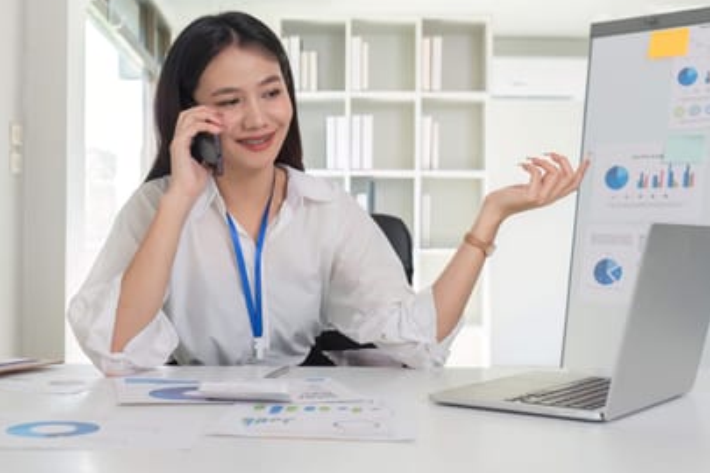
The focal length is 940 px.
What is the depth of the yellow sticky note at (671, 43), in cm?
203.1
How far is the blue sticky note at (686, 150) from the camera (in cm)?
198.3
